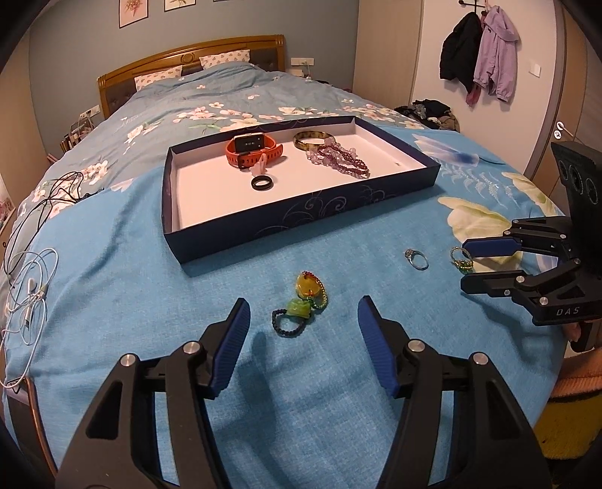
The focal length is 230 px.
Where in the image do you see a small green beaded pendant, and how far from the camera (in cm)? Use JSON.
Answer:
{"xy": [462, 261], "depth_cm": 17.0}

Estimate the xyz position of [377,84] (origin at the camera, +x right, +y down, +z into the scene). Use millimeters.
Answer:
(755, -1629, 1890)

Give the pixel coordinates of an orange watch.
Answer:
(253,150)

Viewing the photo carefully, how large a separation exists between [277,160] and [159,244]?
17.3 centimetres

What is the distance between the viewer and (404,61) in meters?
1.45

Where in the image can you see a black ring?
(261, 184)

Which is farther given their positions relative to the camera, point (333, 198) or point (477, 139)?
point (477, 139)

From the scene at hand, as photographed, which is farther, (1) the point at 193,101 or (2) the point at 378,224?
(1) the point at 193,101

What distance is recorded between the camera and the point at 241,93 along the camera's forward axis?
3.417 ft

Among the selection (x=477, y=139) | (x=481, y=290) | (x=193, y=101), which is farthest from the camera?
(x=477, y=139)

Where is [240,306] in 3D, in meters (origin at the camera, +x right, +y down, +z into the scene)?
(-0.031, 0.031, 0.108)

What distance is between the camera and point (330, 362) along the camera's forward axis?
0.12 metres

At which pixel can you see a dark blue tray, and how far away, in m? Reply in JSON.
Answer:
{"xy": [301, 222], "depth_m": 0.194}

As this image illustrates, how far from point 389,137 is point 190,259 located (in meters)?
0.30

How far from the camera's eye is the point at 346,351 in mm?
124

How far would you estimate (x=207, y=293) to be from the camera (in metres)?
0.15

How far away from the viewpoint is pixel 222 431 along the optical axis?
3.38 inches

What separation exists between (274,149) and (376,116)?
69.4 centimetres

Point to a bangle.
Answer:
[312, 139]

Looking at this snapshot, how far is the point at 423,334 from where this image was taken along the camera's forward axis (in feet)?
0.43

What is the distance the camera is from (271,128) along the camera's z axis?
304mm

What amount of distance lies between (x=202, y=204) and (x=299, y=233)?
10.6 centimetres

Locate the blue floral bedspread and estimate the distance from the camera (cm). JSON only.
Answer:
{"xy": [113, 282], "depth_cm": 14.4}
